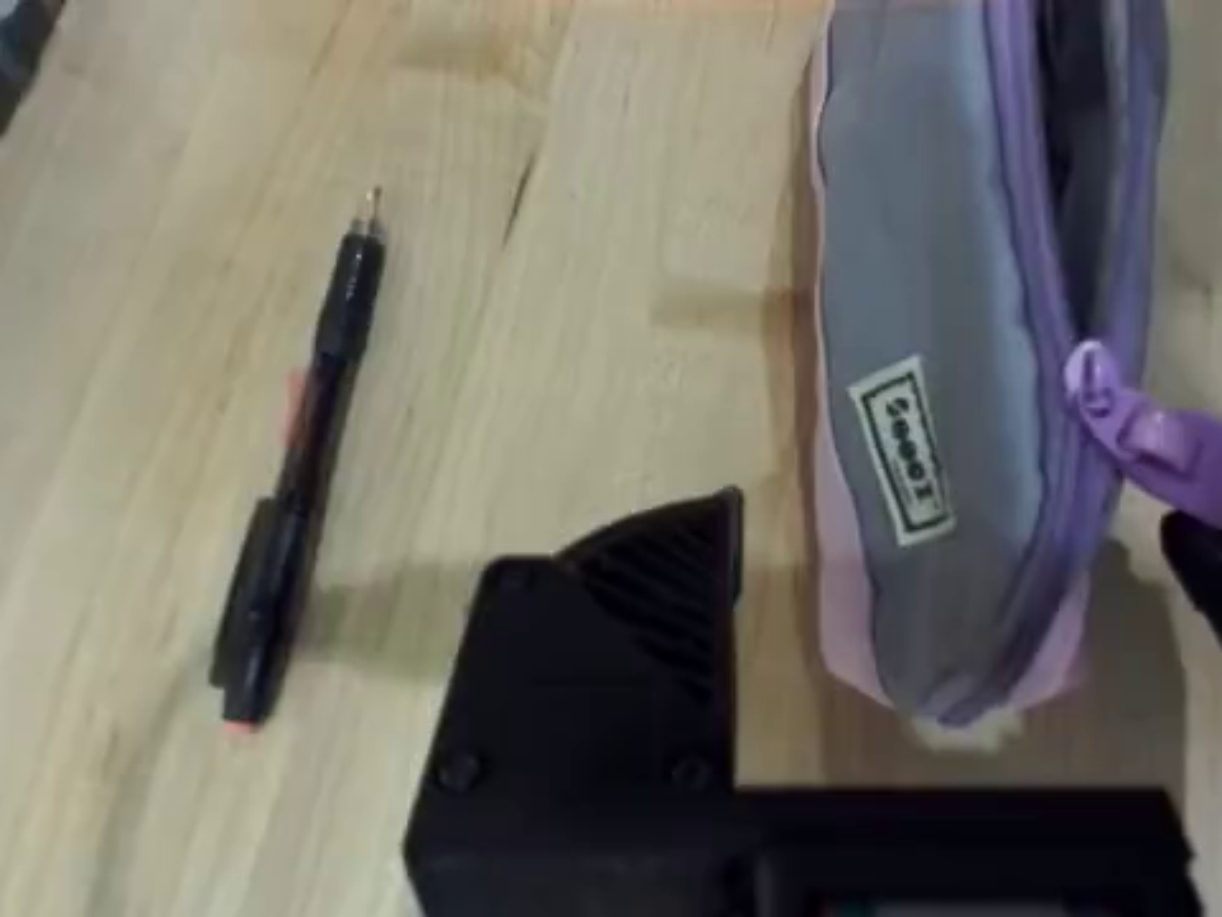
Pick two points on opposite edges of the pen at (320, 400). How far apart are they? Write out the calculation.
Actual size ≈ 14.6 cm
Edges: (230, 725), (379, 193)
Apparent size = √((379 − 230)² + (725 − 193)²) = 552 px
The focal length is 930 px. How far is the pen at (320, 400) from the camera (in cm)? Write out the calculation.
Distance from the camera = focal length × actual size ÷ apparent size = 930 × 14.6 ÷ 552 = 24.6 cm
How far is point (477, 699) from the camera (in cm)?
11.4
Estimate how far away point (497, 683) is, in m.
0.116
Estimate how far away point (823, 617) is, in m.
0.245
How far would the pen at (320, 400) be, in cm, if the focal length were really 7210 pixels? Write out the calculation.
Distance from the camera = focal length × actual size ÷ apparent size = 7210 × 14.6 ÷ 552 = 190.7 cm
